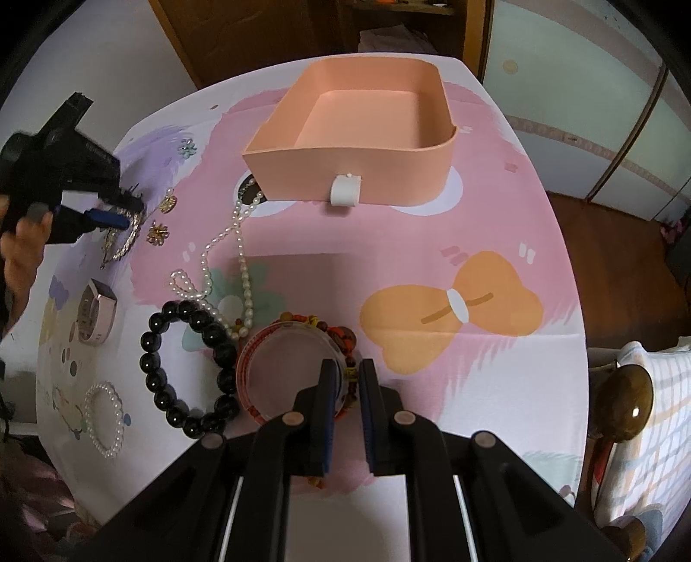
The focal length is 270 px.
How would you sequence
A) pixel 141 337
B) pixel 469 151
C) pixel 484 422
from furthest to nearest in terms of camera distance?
pixel 469 151 → pixel 141 337 → pixel 484 422

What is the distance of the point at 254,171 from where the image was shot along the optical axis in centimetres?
15.2

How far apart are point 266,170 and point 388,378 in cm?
14.4

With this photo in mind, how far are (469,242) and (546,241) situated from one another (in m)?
0.06

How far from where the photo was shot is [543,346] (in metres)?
0.12

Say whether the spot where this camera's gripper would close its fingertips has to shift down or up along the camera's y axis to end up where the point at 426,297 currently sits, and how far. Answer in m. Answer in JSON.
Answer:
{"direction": "up", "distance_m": 0.037}

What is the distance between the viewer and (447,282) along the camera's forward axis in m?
0.15

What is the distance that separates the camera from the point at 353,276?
0.507ft

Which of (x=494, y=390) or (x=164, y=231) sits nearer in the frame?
(x=494, y=390)

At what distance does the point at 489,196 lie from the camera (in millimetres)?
163

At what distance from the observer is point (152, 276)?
0.586ft

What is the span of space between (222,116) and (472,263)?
0.33 metres

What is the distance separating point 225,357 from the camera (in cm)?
13.7

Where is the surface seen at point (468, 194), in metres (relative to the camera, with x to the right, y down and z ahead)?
(0.088, -0.074, 0.165)

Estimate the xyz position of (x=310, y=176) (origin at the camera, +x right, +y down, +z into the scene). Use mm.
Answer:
(-22, -76, 153)

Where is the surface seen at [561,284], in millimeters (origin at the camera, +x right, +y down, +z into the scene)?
(145, -9, 134)

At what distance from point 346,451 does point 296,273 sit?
10.7 cm

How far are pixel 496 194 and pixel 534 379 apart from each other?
0.13m

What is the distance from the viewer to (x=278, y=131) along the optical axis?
6.65 inches

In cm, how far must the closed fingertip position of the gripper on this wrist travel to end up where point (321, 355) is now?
1.8

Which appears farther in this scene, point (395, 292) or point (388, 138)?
point (388, 138)

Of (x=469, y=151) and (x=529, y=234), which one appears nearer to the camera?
(x=529, y=234)

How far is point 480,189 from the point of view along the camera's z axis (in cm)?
16.5

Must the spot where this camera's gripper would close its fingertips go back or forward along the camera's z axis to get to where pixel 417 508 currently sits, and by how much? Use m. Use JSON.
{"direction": "back", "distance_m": 0.087}

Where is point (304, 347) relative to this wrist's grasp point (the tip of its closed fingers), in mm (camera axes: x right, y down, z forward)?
(-23, -10, 11)

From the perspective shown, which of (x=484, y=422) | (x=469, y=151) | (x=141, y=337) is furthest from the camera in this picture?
(x=469, y=151)

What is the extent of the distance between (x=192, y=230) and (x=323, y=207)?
0.11 metres
